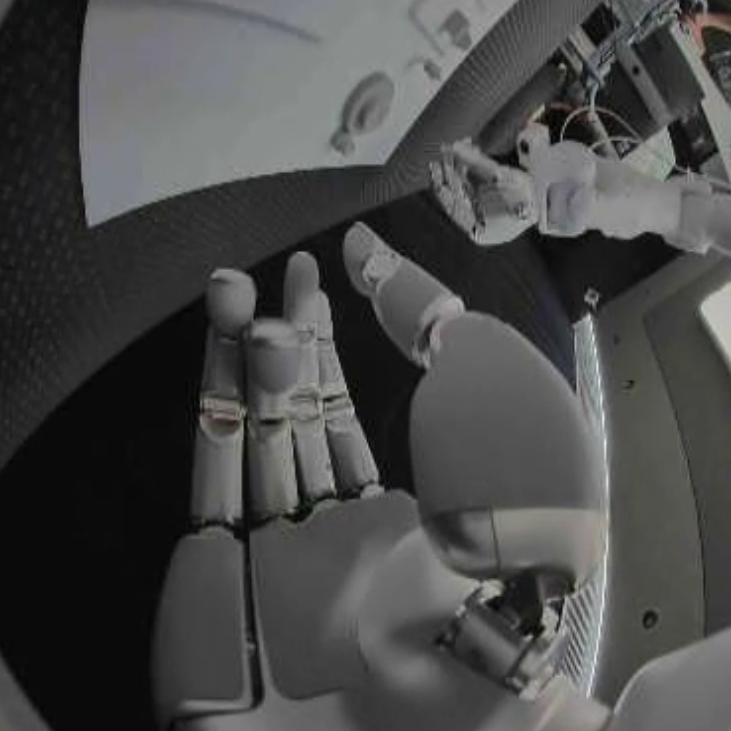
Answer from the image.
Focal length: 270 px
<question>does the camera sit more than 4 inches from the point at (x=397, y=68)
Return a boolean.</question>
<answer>True</answer>
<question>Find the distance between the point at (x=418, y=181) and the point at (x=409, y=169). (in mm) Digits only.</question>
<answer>140</answer>
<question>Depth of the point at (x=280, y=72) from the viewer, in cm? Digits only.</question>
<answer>12.9</answer>
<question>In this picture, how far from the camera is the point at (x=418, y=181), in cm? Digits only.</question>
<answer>61.4</answer>
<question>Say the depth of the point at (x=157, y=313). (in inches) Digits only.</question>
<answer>9.3</answer>
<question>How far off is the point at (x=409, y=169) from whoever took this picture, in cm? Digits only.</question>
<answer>49.3</answer>
